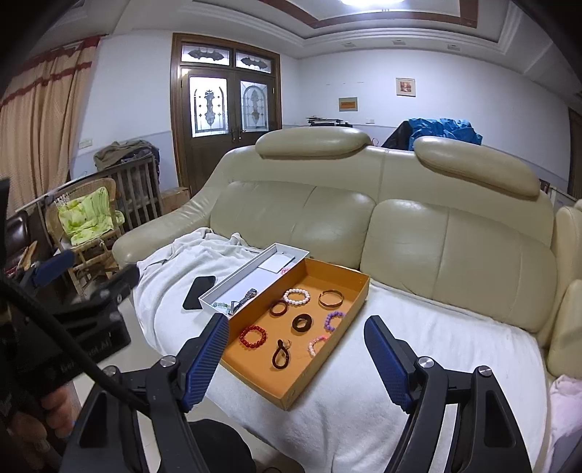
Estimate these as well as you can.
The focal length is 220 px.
How much more remote from the camera is the point at <218, 225> than the point at <310, 197>?
Answer:
0.176 meters
depth of the point at <339, 428>
Answer:
0.285 meters
Which is farther out, the point at <111, 306> or the point at <238, 166>?
Answer:
The point at <238, 166>
